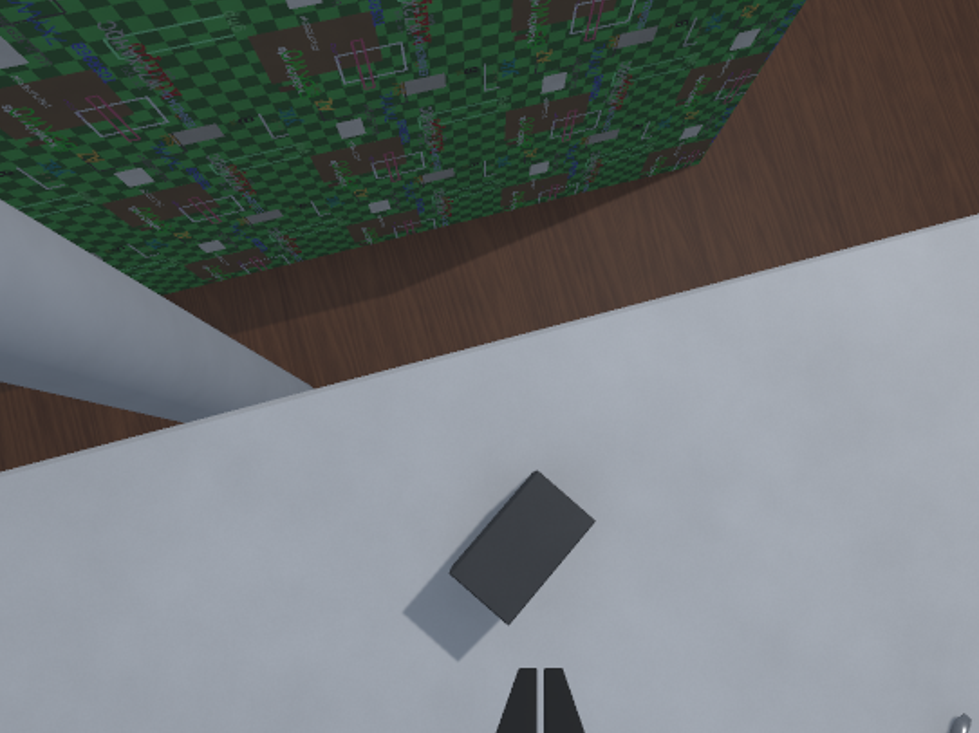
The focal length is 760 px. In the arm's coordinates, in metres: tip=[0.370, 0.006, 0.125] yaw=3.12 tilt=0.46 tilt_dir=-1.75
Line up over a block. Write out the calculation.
Block: at (521, 547)
Going straight down, the gripper lands at: (514, 597)
Gap right in the picture ≈ 0.002 m
Gap up in the picture ≈ 0.014 m
Picture right, in the arm's axes = (cos(yaw), sin(yaw)) = (cos(3.12), sin(3.12)) = (-1.000, 0.022)
Picture up, in the arm's axes = (-sin(yaw), cos(yaw)) = (-0.022, -1.000)
Move = gap right × picture right + gap up × picture up = 0.002 × (-1.000, 0.022) + 0.014 × (-0.022, -1.000) = (-0.002, -0.014) m
New position = tip + move = (0.370, 0.006) + (-0.002, -0.014) = (0.368, -0.008) m
Distance to move = √((-0.002)² + (-0.014)²) = 0.014 m
Already lined up (within 0.02 m)? 0.014 < 0.02, so yes
